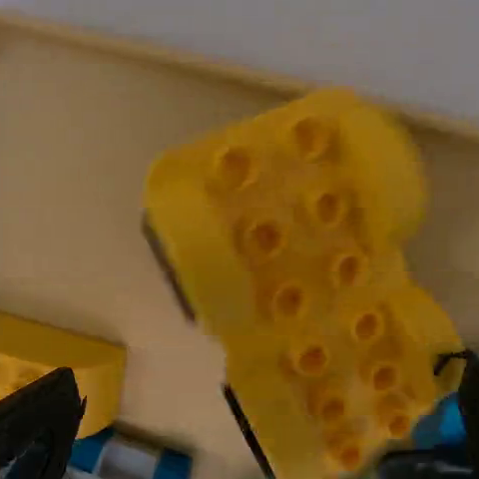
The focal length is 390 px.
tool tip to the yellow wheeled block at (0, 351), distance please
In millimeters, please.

94 mm

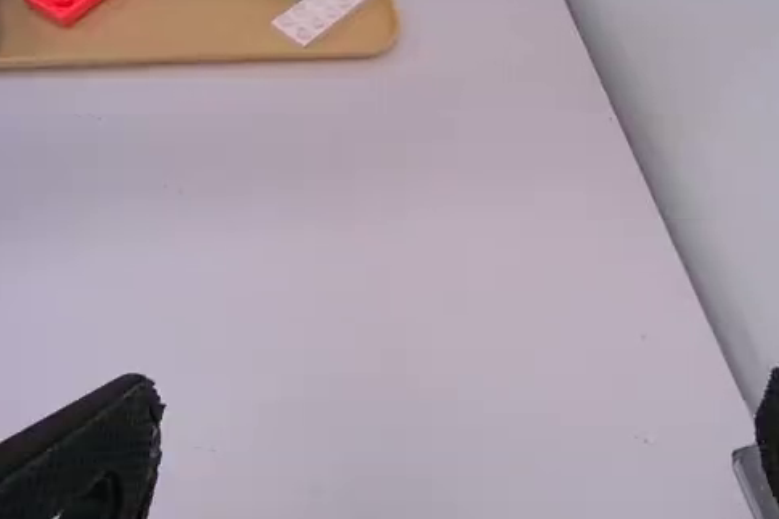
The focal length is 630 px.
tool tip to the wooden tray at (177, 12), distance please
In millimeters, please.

443 mm

